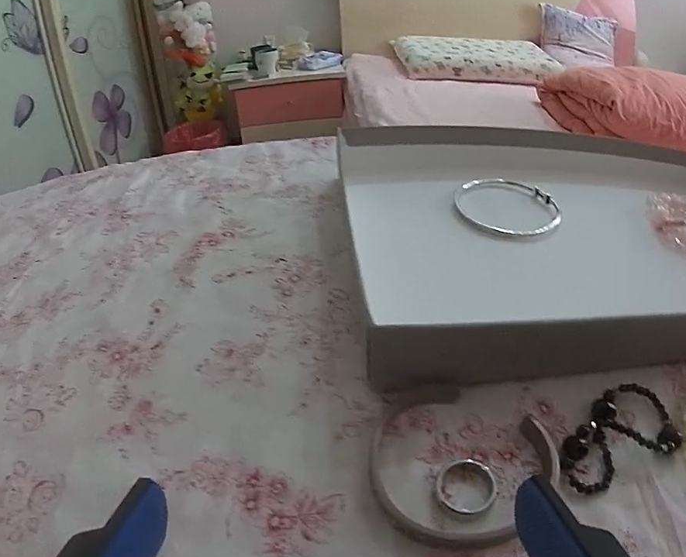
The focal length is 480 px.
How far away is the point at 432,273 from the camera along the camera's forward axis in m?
0.241

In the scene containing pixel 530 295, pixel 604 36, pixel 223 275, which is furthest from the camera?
pixel 604 36

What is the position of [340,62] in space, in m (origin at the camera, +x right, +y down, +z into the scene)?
(-0.010, -0.956, 1.943)

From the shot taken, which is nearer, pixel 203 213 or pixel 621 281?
pixel 621 281

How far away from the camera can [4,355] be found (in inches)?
8.32

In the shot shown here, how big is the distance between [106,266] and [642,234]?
1.133ft

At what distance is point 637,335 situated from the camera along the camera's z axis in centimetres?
16.8

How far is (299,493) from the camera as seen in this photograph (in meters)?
0.149

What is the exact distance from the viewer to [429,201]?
0.303 meters

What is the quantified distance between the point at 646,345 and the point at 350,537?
0.476 feet

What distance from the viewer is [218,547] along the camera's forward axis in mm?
133

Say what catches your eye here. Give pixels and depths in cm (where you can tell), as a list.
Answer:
- broad silver band (467, 487)
- flat grey open ring (422, 520)
- thin silver bangle (507, 209)
- shallow grey cardboard tray (591, 332): 16.5 cm

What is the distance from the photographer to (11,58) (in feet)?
3.155

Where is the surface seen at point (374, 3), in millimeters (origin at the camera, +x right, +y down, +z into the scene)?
(136, -1252, 1889)

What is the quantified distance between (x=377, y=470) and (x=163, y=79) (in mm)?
2271

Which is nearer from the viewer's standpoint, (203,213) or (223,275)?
(223,275)

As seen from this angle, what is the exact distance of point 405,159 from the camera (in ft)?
1.093

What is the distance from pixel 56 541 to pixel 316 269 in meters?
0.179
